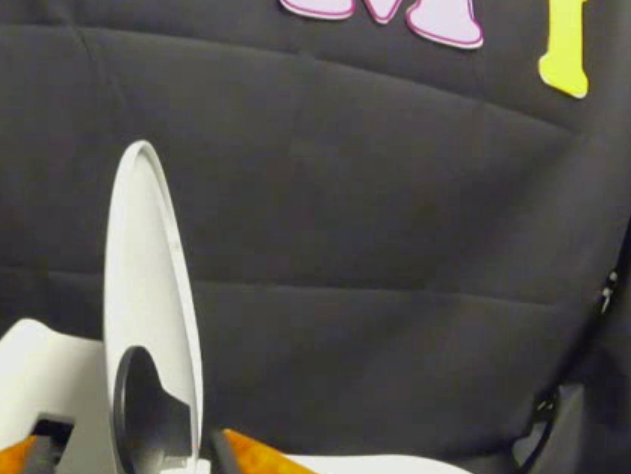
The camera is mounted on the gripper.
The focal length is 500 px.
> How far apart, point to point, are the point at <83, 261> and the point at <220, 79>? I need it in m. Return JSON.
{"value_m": 0.348}
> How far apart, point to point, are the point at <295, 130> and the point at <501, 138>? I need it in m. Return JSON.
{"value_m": 0.383}
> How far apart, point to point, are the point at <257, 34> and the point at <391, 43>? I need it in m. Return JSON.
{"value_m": 0.209}
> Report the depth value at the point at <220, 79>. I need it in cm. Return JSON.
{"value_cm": 63.7}
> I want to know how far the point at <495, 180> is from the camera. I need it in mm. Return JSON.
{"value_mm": 833}
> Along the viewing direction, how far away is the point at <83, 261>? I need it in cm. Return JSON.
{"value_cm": 63.2}
